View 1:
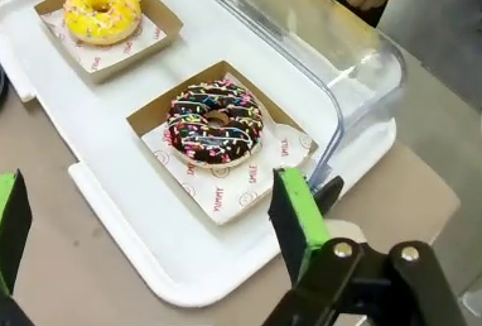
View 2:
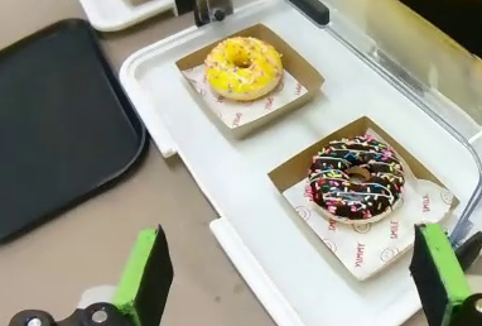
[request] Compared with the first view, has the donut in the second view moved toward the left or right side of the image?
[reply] Right.
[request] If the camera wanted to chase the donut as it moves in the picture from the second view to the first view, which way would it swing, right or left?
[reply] Left.
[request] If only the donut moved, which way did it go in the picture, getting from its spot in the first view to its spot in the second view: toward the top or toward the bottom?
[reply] Toward the bottom.
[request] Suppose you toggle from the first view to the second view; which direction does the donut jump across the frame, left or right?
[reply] Right.
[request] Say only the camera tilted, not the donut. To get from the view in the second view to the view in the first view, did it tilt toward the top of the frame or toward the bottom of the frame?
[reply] Toward the bottom of the frame.
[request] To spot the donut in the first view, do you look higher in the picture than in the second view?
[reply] Yes.
